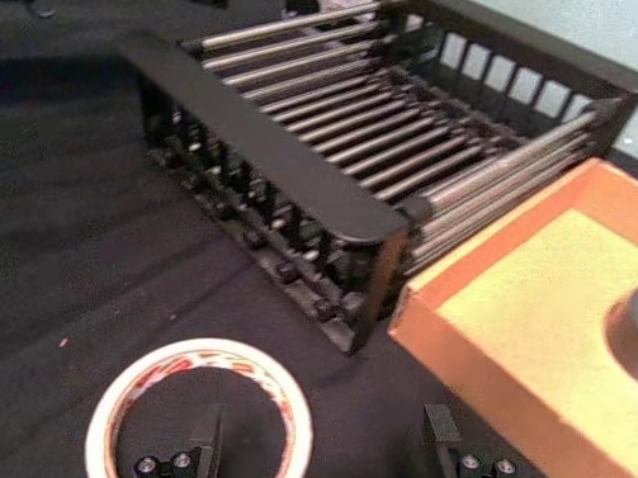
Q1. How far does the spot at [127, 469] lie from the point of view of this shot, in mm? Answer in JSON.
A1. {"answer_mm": 199}

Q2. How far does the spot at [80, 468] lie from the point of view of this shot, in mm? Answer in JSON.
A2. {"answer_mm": 197}

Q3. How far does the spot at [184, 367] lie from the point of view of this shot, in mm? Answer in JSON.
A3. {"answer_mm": 237}

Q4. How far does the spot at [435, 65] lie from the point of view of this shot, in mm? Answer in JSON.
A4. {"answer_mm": 434}

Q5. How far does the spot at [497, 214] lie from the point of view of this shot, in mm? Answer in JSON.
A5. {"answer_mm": 298}

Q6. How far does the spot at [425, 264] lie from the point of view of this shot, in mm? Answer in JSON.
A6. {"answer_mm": 263}

